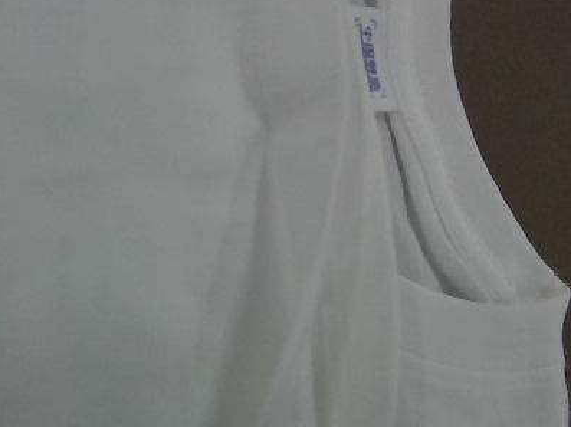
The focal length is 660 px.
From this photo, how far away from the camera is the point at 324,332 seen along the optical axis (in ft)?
0.585

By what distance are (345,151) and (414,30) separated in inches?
1.94

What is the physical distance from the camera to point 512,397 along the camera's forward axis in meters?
0.205

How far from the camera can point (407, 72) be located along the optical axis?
0.665 ft

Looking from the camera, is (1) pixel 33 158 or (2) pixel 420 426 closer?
(1) pixel 33 158

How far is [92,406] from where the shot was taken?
0.149 meters

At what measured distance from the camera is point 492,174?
218mm

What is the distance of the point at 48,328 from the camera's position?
0.146 meters

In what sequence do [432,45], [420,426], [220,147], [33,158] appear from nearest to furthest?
[33,158], [220,147], [420,426], [432,45]

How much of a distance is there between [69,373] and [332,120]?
0.095m

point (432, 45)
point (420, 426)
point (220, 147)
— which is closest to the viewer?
point (220, 147)

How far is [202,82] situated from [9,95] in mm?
46

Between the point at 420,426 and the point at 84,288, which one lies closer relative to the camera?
the point at 84,288

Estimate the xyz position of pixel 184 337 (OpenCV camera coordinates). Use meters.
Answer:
(-0.024, 0.030, 0.160)

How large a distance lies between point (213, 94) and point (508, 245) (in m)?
0.109

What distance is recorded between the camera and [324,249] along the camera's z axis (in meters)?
0.181

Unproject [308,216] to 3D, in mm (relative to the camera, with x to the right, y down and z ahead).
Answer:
(6, 1, 179)

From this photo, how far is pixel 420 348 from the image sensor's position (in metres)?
0.192

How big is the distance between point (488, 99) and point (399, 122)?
0.041 metres

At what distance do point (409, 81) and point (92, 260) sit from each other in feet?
0.356

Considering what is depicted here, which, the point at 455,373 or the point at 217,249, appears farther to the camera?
the point at 455,373

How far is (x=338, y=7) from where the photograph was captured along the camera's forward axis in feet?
0.619

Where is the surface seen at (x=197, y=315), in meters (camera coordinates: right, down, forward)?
(-0.022, 0.025, 0.163)
